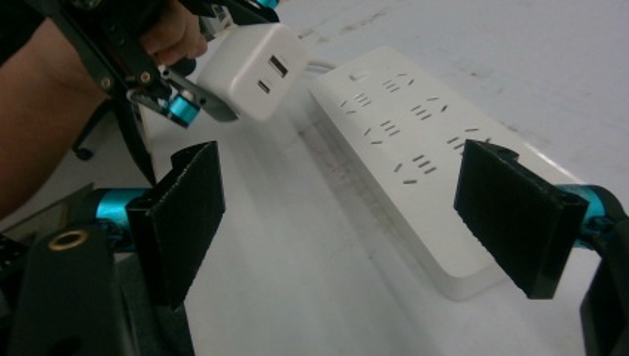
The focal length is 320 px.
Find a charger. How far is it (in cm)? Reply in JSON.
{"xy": [255, 64], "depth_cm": 16.3}
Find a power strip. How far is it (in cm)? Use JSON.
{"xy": [405, 122], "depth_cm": 22.6}
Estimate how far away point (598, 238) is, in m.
0.074
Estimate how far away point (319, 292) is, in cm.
19.6
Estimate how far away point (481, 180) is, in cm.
9.8
